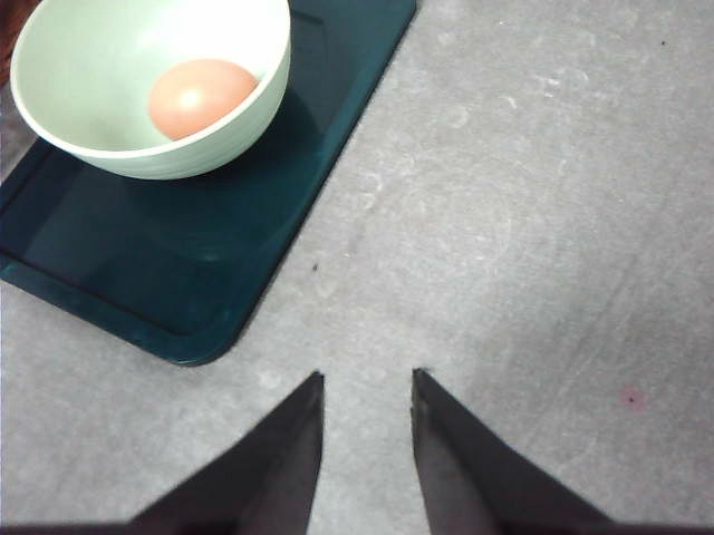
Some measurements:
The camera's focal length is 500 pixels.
How much distance separates the camera from the point at (354, 307) (cm)? A rough figure will do. Use a full sentence.
Answer:
The z-distance from the camera to the point at (354, 307) is 25 centimeters.
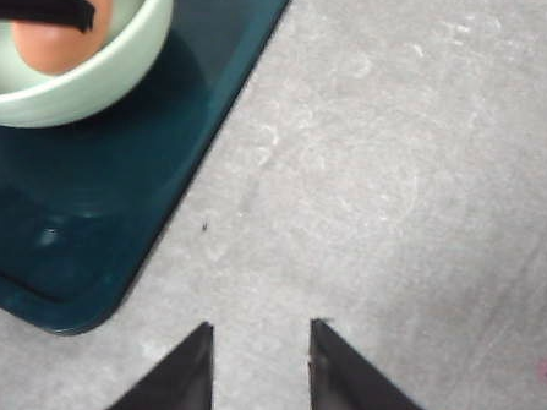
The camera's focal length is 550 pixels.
How much distance separates the camera from the point at (283, 65) (cm)? A rough figure will do. Use a full sentence.
Answer:
The z-distance from the camera to the point at (283, 65) is 29 centimeters.
